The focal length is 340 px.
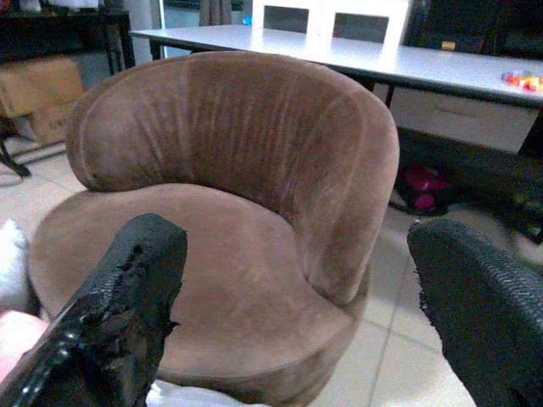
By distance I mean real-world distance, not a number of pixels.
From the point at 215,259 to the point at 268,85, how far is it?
0.47 metres

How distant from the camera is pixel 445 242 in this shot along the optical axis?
85 mm

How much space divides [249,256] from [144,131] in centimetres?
46.9

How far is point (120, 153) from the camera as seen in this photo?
0.92 meters

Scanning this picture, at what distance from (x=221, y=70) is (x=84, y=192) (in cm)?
50.6

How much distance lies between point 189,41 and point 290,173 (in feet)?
2.07

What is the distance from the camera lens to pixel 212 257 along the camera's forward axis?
71.8 cm

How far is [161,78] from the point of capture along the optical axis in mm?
941

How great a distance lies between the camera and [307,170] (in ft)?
2.55

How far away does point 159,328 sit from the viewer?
0.264ft

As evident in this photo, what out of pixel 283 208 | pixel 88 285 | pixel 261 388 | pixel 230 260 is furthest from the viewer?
pixel 283 208

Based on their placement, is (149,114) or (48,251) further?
(149,114)

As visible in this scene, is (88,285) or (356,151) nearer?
(88,285)

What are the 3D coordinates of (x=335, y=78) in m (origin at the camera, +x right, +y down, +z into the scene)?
(0.151, -0.295, 0.827)

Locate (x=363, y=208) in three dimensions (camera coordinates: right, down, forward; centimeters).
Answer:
(15.8, 1.2, 59.9)

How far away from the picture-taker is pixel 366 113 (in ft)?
2.38

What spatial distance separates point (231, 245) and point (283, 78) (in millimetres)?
442

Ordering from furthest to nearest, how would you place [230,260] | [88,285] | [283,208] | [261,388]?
[283,208], [230,260], [261,388], [88,285]

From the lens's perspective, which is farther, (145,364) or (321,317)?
(321,317)

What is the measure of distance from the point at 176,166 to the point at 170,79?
0.24m

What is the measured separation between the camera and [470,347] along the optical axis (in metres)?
0.08

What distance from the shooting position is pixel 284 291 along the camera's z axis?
2.241ft

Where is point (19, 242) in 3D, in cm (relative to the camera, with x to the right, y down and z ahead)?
(-58.0, 9.3, 79.2)
